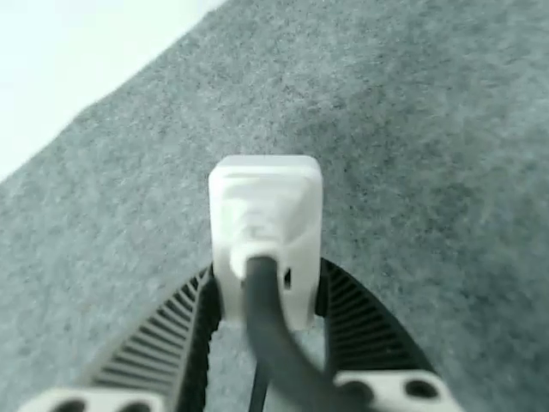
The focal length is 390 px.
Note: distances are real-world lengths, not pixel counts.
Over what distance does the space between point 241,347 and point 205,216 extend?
0.067 metres

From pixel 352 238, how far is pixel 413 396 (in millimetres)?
101

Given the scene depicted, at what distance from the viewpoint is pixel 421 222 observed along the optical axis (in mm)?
160

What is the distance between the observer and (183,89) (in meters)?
0.213

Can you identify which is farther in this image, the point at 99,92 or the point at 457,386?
the point at 99,92

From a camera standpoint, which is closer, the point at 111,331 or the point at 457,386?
the point at 457,386

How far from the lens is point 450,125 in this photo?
160 mm

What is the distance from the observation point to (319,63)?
0.610ft

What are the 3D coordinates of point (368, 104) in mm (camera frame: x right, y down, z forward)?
(43, -46, 174)

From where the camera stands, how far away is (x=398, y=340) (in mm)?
87

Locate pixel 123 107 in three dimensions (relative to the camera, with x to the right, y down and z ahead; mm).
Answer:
(-87, -58, 227)

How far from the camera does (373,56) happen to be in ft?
0.578

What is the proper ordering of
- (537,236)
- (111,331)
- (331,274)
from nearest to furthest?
(331,274)
(537,236)
(111,331)

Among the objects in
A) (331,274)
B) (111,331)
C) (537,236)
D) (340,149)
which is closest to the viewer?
(331,274)

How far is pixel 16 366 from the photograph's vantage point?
239 mm

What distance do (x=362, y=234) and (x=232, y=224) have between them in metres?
0.082

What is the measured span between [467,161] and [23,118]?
26.6 centimetres

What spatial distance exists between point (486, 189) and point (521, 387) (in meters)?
0.074

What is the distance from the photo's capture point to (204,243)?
19.8cm

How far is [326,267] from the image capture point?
0.396 ft

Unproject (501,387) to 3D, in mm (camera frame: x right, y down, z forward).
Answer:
(84, 66, 142)

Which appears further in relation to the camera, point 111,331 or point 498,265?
point 111,331

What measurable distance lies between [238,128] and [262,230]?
0.115 m
